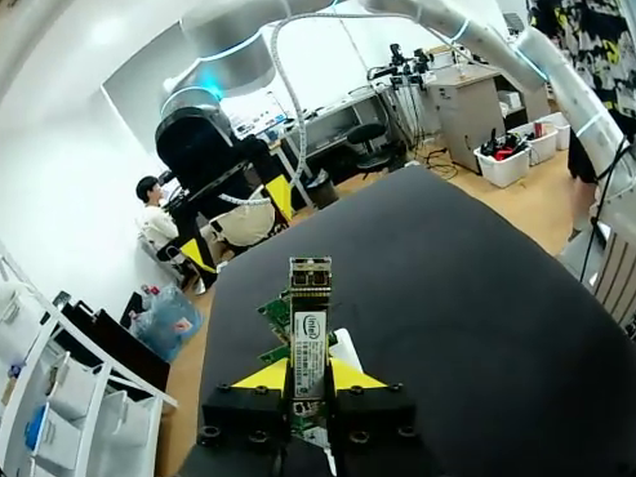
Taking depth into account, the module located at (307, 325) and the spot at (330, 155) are 9.3 feet apart.
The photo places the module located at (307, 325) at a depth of 0.3 feet.
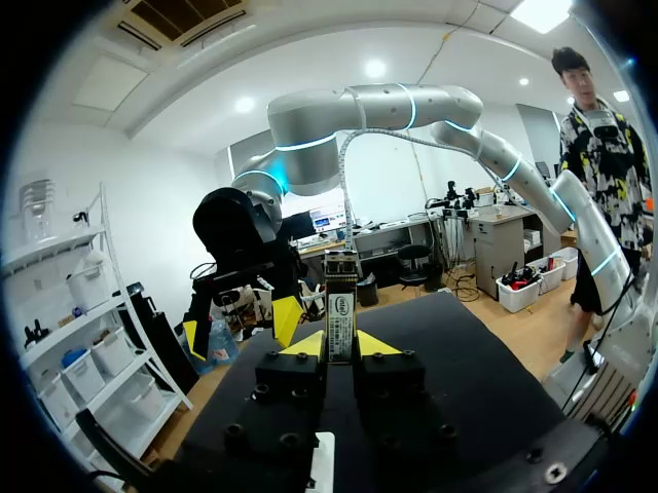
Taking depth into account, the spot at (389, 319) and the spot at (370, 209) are 8.1 feet apart.
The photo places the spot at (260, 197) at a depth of 0.9 feet.
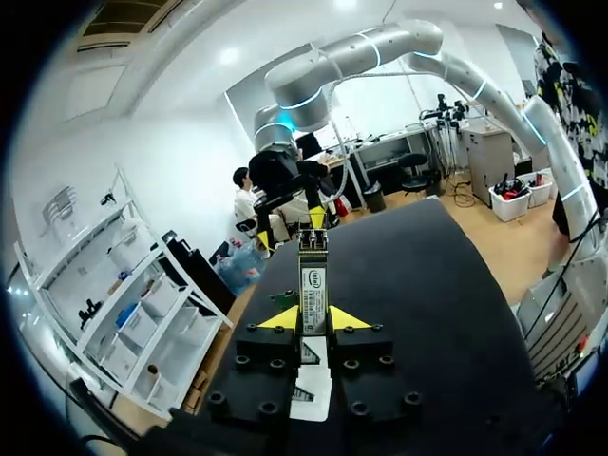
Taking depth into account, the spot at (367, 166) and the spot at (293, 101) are 8.1 feet apart.
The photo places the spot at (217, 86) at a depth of 7.1 feet.
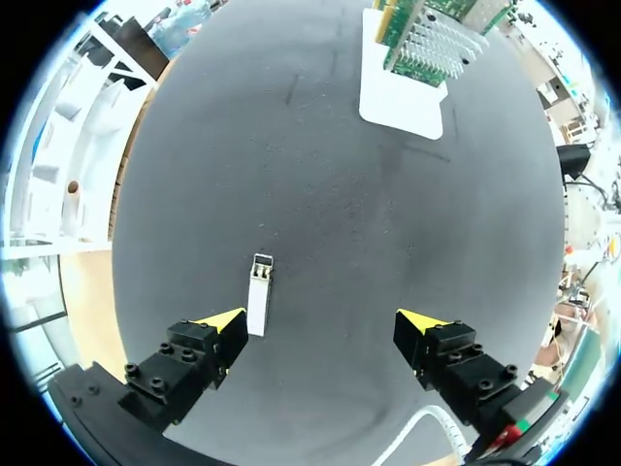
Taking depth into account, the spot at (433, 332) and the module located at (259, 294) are 0.4 feet apart.
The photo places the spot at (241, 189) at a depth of 0.5 feet.
